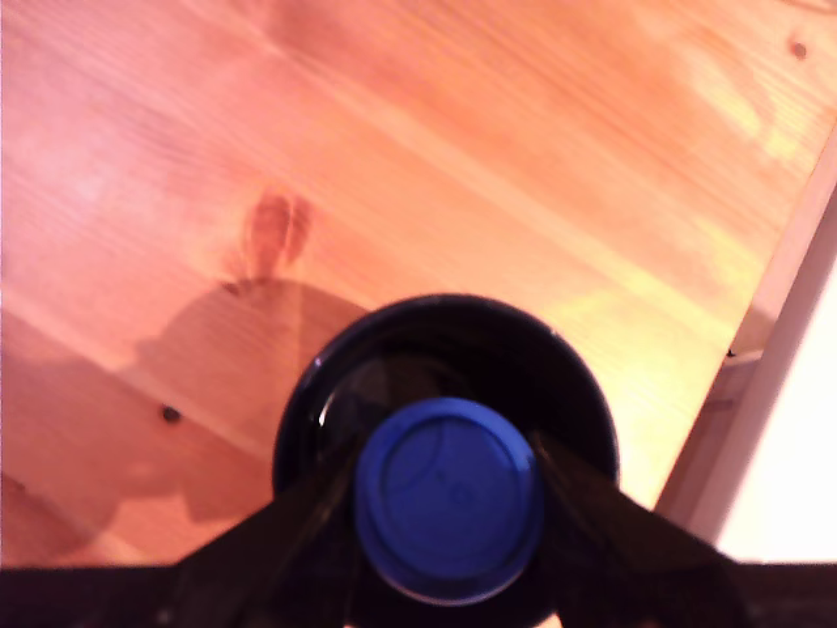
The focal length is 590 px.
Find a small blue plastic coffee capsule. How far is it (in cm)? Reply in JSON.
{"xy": [449, 493], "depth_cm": 10.3}
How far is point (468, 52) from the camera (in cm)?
25.6
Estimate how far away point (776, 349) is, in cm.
25.9
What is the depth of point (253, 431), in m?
0.222
